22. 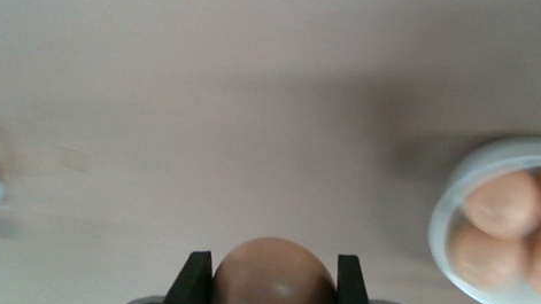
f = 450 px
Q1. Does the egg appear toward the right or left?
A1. Right.

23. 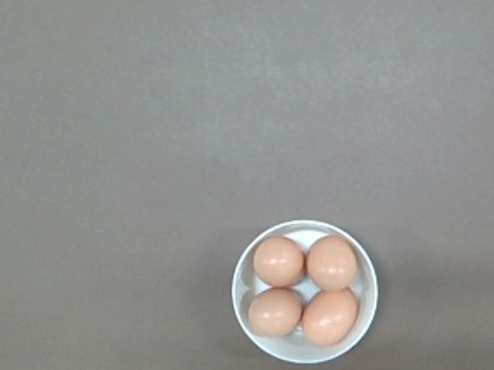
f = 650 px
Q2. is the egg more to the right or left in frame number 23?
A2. Right.

